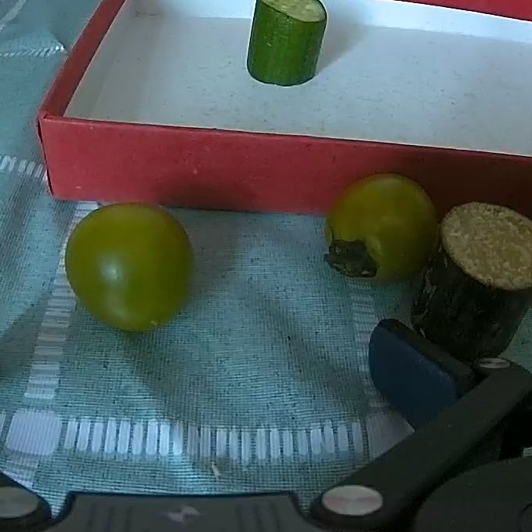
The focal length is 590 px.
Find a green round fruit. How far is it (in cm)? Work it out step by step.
Pixel: (381, 228)
Edges: (381, 174), (381, 280)
Apparent span = 280 - 174 = 106 px
Actual span ≈ 3.1 cm
Depth = focal length · actual span / apparent span = 590 · 3.1 / 106 = 17.3 cm
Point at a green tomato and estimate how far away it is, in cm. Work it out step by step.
Pixel: (128, 256)
Edges: (65, 267), (192, 267)
Apparent span = 192 - 65 = 127 px
Actual span ≈ 3.4 cm
Depth = focal length · actual span / apparent span = 590 · 3.4 / 127 = 15.8 cm
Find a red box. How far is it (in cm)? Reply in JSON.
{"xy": [185, 161], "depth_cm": 18.8}
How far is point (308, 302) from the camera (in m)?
0.171
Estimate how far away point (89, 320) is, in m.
0.165
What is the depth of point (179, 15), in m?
0.340
